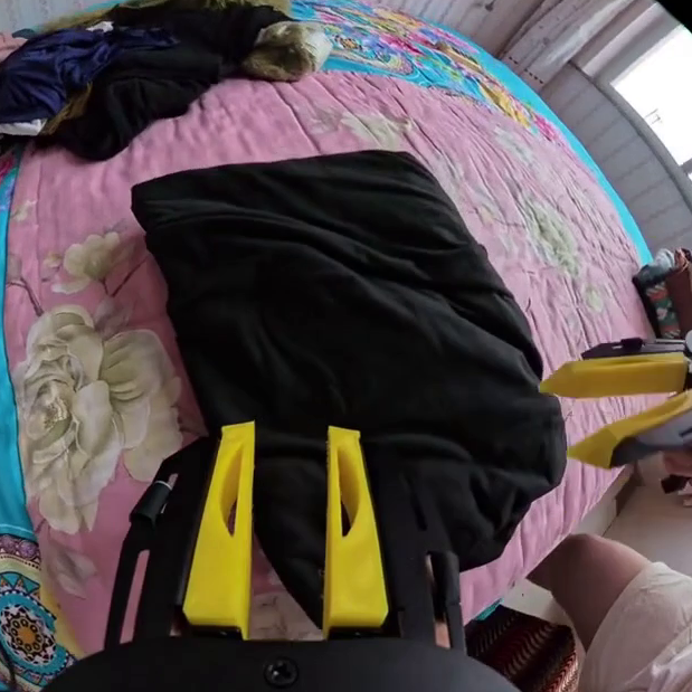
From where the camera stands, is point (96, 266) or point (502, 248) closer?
point (96, 266)
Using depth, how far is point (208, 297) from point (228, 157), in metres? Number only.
0.232
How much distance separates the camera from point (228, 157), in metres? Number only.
0.361
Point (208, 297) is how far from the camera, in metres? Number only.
0.258
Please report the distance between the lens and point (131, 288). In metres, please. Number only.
0.268
